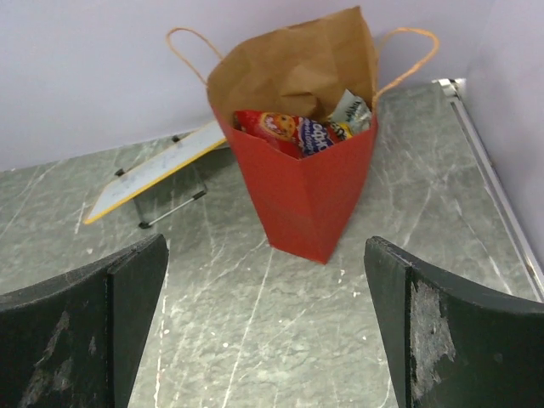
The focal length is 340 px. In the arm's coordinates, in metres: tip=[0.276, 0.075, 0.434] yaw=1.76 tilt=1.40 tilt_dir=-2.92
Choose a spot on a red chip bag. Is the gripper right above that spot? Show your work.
Red chip bag: pixel (285, 129)
Spot straight below the gripper: (339, 345)
Gap right in the image ≈ -0.050 m
Gap up in the image ≈ 0.315 m
Image right, in the arm's axes = (cos(yaw), sin(yaw)) = (cos(1.76), sin(1.76)) = (-0.188, 0.982)
Image up, in the arm's axes = (-sin(yaw), cos(yaw)) = (-0.982, -0.188)
Move = gap right * image right + gap up * image up = -0.050 * (-0.188, 0.982) + 0.315 * (-0.982, -0.188) = (-0.300, -0.108) m
Target = tip + move = (0.276, 0.075) + (-0.300, -0.108) = (-0.024, -0.033) m
Length of the move = sqrt((-0.300)^2 + (-0.108)^2) = 0.319 m
Lined up (within 0.02 m)? 0.319 >= 0.02, so no
